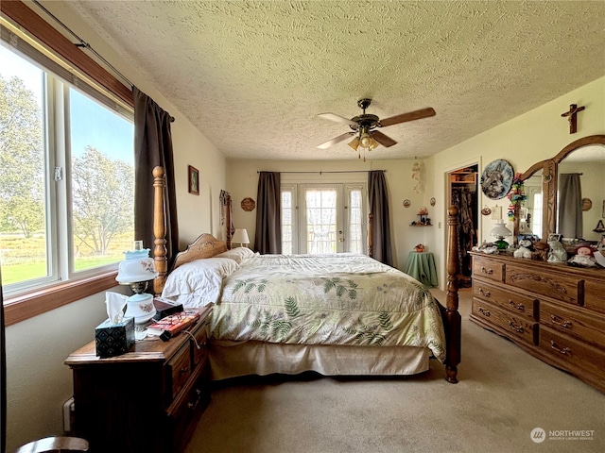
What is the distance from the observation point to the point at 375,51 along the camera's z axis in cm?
174

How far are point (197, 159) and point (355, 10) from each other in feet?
8.17

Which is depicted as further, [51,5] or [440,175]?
[440,175]

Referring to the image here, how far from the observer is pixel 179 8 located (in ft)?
4.53

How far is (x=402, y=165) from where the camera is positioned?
193 inches

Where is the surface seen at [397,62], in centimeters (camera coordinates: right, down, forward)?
(71, -123, 187)

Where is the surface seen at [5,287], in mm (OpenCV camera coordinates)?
(-1330, 273, 1120)

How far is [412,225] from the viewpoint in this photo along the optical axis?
490 centimetres

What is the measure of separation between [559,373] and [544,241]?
124cm

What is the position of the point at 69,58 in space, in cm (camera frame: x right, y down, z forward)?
(-127, -92, 136)

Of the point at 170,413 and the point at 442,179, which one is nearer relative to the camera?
the point at 170,413

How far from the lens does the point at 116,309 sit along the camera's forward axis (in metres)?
1.26

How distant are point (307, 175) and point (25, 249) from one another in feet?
13.4

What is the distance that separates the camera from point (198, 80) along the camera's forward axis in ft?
6.91

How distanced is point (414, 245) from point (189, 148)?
4.28 m

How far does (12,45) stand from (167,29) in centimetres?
74

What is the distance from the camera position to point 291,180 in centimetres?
489

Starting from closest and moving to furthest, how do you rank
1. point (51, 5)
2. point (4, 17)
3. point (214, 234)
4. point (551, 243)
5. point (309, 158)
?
1. point (4, 17)
2. point (51, 5)
3. point (551, 243)
4. point (214, 234)
5. point (309, 158)

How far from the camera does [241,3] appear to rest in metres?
1.36

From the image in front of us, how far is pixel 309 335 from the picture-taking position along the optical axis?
192 centimetres

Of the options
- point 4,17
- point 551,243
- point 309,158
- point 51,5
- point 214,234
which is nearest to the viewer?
point 4,17

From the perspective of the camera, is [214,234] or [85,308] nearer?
[85,308]

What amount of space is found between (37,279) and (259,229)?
11.4 ft
